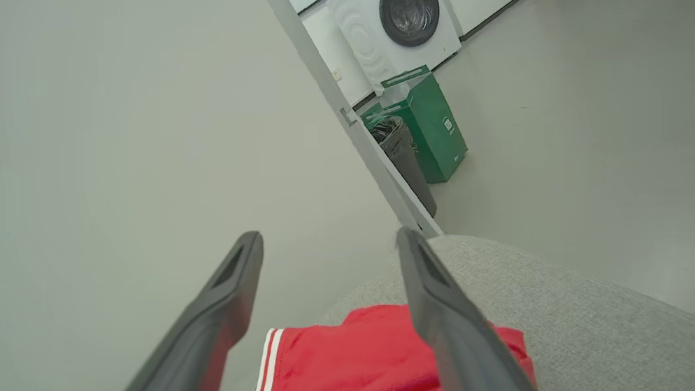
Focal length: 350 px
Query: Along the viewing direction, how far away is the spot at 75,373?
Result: Approximately 47 cm.
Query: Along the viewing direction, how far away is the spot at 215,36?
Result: Approximately 45 cm.
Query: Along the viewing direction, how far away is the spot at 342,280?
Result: Approximately 61 cm.
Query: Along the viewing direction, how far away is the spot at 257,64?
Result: Approximately 48 cm.
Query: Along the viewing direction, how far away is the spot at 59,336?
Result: Approximately 45 cm.
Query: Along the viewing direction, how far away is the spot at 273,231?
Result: Approximately 54 cm.
